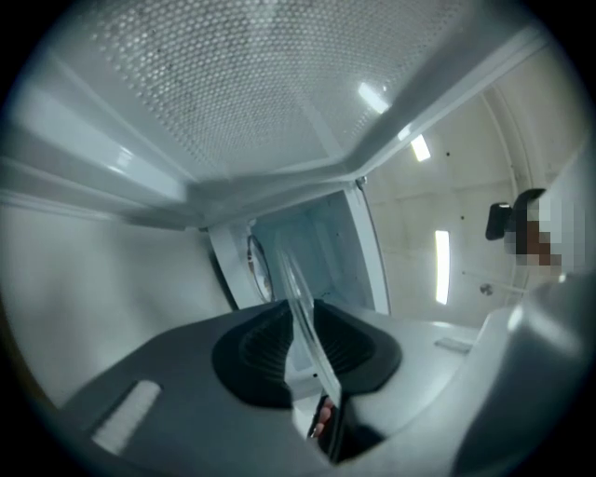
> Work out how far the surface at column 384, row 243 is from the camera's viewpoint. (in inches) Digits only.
145.4
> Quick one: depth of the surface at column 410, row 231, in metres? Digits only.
2.694
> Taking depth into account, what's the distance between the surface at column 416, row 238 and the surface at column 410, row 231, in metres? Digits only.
0.228
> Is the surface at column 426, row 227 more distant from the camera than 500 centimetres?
No
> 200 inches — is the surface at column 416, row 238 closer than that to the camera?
Yes
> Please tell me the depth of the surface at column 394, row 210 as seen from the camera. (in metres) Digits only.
2.989
